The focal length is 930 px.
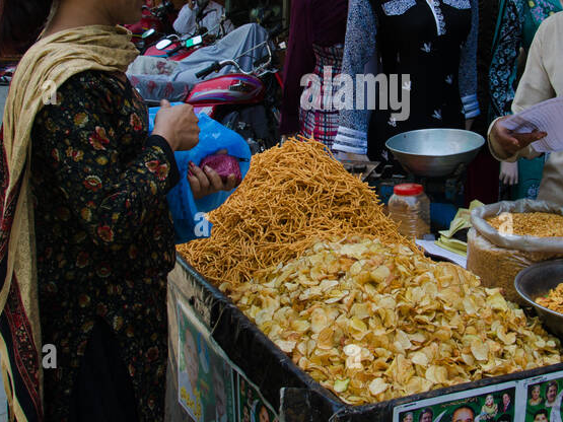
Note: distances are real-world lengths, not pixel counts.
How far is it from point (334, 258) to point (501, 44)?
1.65 m

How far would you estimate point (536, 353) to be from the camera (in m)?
2.31

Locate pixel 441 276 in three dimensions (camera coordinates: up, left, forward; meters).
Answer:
(-0.18, -0.46, 2.62)

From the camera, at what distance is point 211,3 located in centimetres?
1075

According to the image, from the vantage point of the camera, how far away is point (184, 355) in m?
3.14

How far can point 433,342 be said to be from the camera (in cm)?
233

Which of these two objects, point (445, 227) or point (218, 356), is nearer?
point (218, 356)

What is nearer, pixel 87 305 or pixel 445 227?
pixel 87 305

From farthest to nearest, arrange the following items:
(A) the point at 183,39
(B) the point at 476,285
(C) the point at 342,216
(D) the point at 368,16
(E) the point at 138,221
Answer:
(A) the point at 183,39
(D) the point at 368,16
(C) the point at 342,216
(B) the point at 476,285
(E) the point at 138,221

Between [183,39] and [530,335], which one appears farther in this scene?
[183,39]

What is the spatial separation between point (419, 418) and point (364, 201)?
1290 millimetres

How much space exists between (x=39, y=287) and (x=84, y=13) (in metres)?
0.66

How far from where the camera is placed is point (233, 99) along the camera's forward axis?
25.2 feet

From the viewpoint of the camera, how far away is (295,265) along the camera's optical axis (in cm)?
283

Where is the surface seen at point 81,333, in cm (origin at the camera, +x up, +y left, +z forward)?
(-29, 47, 226)

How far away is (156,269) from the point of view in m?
2.33

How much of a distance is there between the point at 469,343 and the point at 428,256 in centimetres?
85

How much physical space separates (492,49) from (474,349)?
215 cm

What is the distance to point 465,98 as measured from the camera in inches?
159

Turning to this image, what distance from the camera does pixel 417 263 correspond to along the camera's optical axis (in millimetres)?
2715

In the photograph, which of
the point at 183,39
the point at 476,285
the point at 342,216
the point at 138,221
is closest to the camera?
the point at 138,221

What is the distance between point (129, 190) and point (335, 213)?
120 cm

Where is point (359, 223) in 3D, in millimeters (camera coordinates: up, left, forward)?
(-42, -269, 3165)
